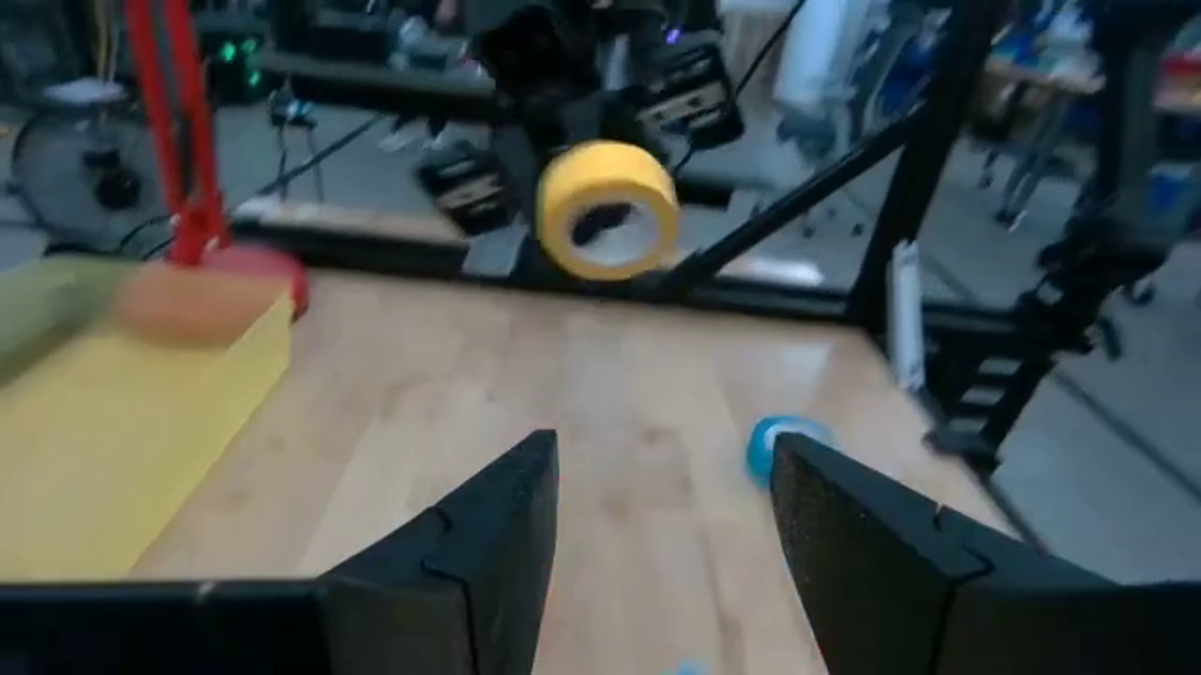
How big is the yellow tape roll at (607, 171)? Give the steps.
Actual size ≈ 6.3 cm
Edges: (608, 141), (608, 280)
Size in pixels = 280 - 141 = 139 px
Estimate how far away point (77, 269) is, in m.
0.451
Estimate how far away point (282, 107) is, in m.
0.942
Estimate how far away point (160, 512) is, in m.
0.331
